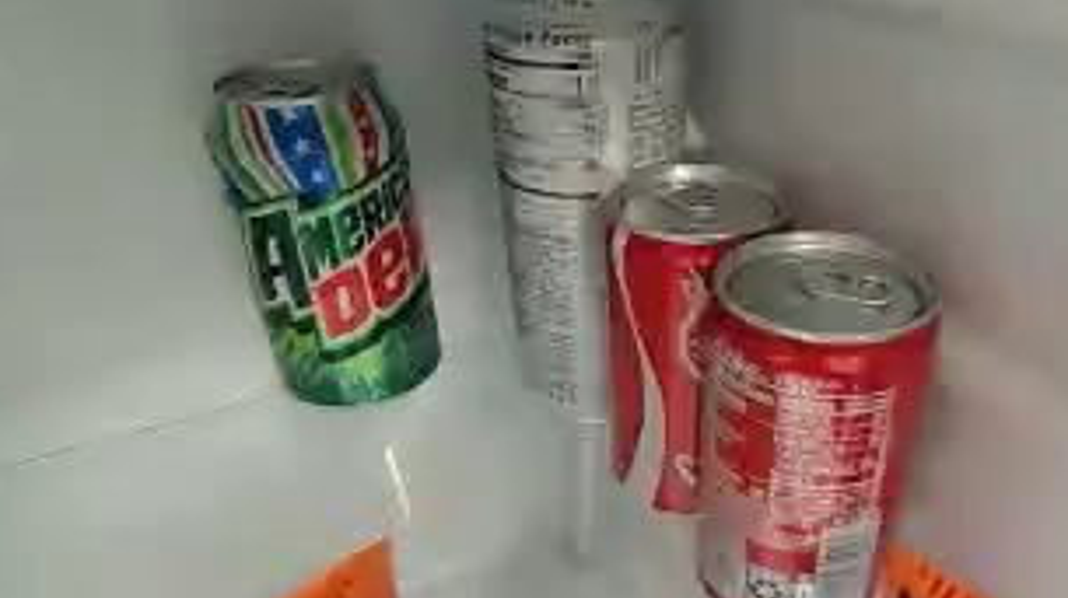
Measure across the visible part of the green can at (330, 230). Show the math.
Real span ≈ 6.0 cm
Edges: (244, 247), (416, 215)
Span in pixels = sqrt((416 - 244)^2 + (247 - 215)^2) = 175 px
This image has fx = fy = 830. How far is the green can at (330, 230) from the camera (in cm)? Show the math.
Depth = focal length * real span / span in pixels = 830 * 6.0 / 175 = 28.5 cm
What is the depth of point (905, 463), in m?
0.21
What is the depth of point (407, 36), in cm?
31.7
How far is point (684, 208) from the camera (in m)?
0.24
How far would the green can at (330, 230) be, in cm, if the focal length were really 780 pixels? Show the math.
Depth = focal length * real span / span in pixels = 780 * 6.0 / 175 = 26.7 cm
